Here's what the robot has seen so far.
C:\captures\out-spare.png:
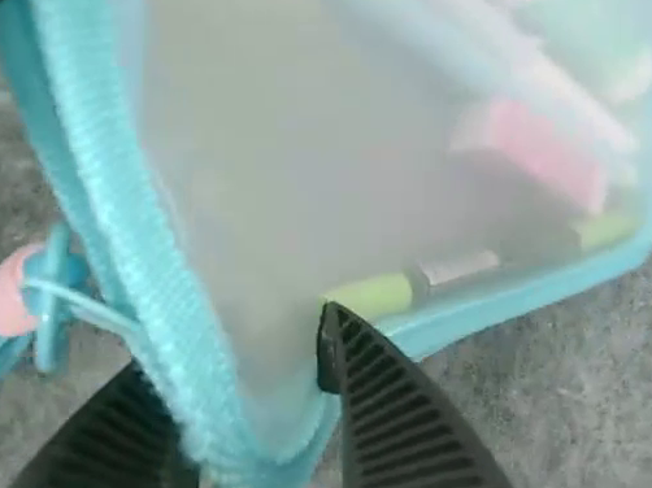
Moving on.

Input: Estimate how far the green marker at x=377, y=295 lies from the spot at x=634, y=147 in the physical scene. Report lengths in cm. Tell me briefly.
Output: approx 12.6 centimeters
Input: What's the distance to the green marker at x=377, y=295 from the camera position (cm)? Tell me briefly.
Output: 18.3 centimeters or so.
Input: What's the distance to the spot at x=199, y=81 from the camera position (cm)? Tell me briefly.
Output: Roughly 16.7 centimeters from the viewpoint.
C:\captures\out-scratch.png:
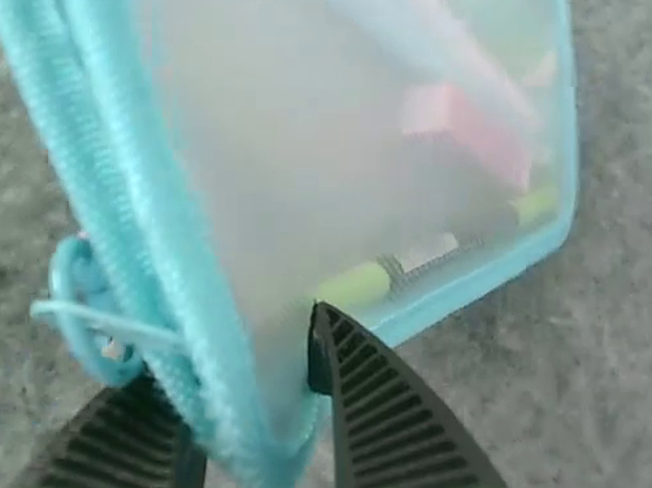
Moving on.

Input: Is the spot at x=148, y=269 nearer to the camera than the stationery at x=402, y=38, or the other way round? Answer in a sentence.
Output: It looks like the spot at x=148, y=269 is nearer.
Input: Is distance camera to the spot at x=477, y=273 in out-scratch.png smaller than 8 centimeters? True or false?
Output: False.
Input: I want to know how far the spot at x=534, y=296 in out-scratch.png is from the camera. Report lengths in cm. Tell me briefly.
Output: 24.0 centimeters or so.
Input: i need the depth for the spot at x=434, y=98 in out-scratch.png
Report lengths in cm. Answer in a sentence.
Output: It's roughly 20.1 centimeters from the lens.
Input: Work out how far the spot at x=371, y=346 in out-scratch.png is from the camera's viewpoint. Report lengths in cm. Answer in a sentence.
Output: It's 11.7 centimeters away.
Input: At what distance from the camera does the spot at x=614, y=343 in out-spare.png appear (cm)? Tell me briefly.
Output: Somewhere near 22.3 centimeters.
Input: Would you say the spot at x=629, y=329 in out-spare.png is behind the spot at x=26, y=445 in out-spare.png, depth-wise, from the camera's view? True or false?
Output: True.
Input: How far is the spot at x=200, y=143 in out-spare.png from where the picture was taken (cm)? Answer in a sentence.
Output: It's roughly 16.6 centimeters from the lens.
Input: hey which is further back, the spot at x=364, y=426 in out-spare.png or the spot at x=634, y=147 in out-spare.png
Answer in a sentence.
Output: The spot at x=634, y=147 in out-spare.png is the more distant one.
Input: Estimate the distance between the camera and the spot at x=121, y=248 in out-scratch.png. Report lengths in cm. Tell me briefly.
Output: Looks like 9.1 centimeters.
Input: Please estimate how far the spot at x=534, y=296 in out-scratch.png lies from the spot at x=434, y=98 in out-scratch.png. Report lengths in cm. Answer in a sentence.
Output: That's roughly 9.4 centimeters.
